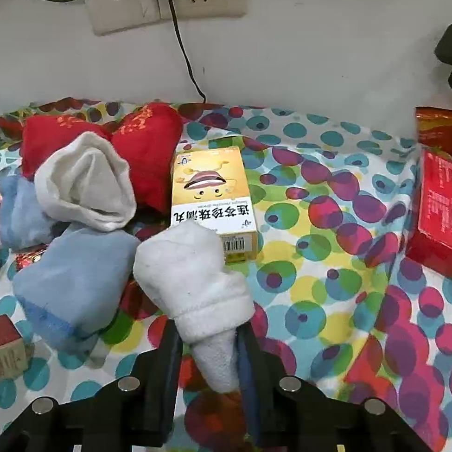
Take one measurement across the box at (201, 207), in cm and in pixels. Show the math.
Physical size ≈ 4.9 cm
Edges: (172, 212), (250, 201)
Size in pixels = √((250 - 172)² + (212 - 201)²) = 79 px
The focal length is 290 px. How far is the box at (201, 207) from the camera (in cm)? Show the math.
Depth = focal length · physical size / size in pixels = 290 · 4.9 / 79 = 18.0 cm
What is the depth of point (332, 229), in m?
0.188
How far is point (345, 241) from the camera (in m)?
0.181
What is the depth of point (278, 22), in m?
0.194
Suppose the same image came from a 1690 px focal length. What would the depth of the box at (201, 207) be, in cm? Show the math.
Depth = focal length · physical size / size in pixels = 1690 · 4.9 / 79 = 104.8 cm
